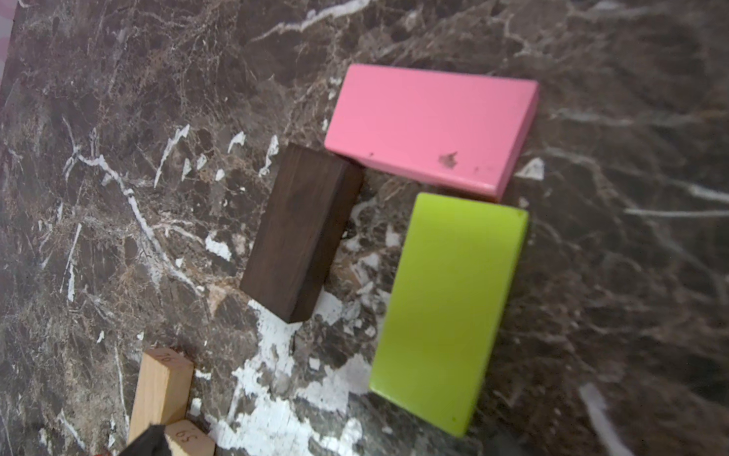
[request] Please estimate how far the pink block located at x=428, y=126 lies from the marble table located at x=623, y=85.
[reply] ~5.1 centimetres
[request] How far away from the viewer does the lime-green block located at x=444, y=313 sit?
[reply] ~9.7 centimetres
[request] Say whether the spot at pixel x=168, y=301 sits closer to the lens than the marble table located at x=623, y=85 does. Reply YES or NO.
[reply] NO
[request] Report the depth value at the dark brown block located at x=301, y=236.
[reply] ~12.1 centimetres
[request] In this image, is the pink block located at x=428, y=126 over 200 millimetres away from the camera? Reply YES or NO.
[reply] NO
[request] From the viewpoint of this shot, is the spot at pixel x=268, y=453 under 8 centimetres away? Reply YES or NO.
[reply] NO
